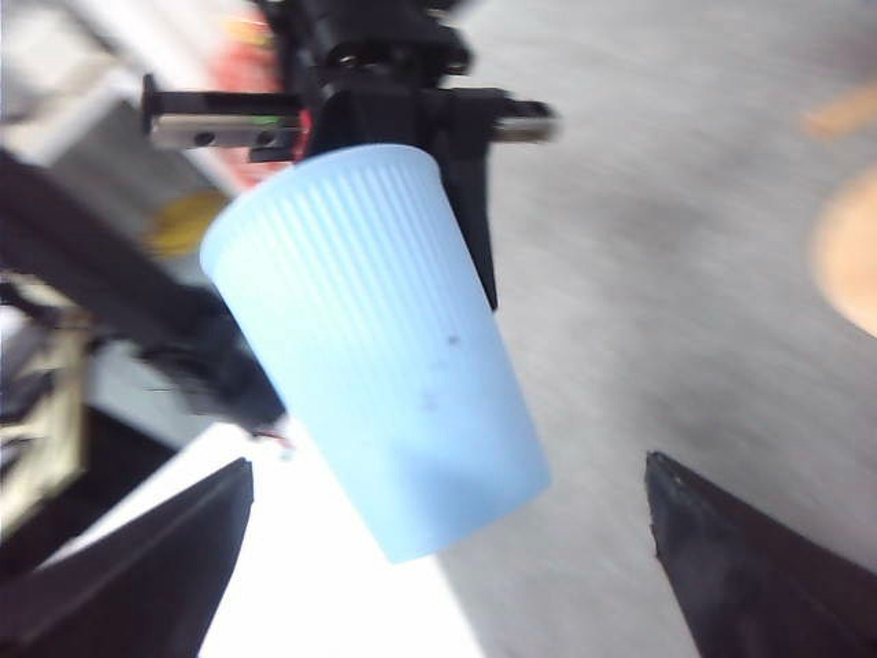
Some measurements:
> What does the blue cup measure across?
Around 6.4 centimeters across.
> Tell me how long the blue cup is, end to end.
Looks like 10.6 centimeters.
